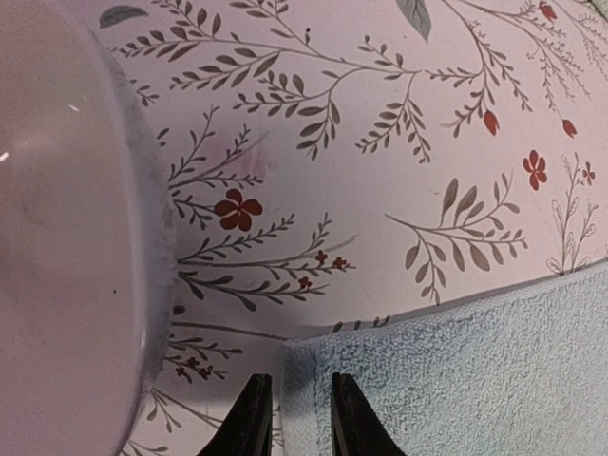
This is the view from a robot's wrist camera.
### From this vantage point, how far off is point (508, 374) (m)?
0.116 m

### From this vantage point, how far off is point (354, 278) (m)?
0.109 m

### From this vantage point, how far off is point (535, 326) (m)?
0.117 m

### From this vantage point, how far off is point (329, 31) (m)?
0.109 m

